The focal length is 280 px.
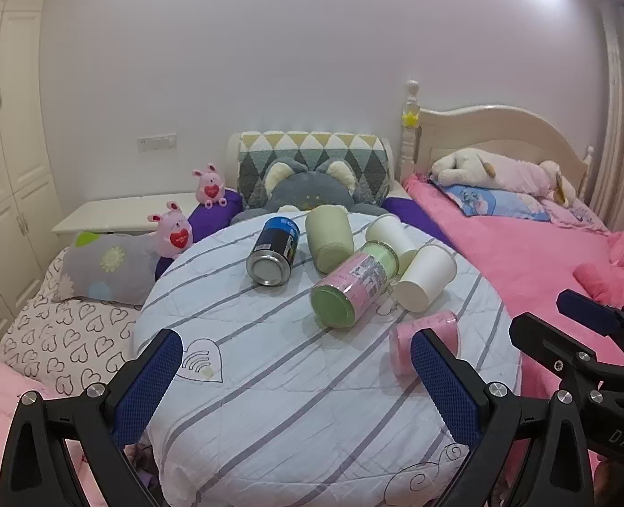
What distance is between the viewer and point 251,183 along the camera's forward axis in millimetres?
1117

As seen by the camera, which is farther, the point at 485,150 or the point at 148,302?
the point at 485,150

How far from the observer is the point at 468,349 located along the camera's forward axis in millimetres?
294

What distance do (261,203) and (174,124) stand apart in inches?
26.07

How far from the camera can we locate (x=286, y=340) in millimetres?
311

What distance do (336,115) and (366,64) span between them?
295mm

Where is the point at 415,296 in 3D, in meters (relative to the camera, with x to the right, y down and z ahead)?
(0.135, 0.056, 0.341)

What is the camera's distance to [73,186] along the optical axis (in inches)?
48.86

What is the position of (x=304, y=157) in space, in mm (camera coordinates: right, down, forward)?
(-28, -403, 1112)

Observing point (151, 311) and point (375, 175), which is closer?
point (151, 311)

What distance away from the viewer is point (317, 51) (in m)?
1.01

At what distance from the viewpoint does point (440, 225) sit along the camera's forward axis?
0.95m

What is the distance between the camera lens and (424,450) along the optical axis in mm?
194

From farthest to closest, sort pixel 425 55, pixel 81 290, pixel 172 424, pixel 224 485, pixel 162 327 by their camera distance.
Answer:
pixel 425 55
pixel 81 290
pixel 162 327
pixel 172 424
pixel 224 485

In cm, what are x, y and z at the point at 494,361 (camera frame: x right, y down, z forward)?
(23.0, 13.4, 27.3)

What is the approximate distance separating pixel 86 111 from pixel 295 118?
1.21m

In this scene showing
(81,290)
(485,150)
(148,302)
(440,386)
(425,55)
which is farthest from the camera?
(485,150)

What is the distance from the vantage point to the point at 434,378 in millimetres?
88

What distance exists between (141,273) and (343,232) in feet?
2.66

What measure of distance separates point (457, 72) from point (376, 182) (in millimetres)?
785

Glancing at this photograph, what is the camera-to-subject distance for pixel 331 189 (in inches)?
40.81

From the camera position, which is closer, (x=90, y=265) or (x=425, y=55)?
(x=90, y=265)

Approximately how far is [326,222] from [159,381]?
37.5cm
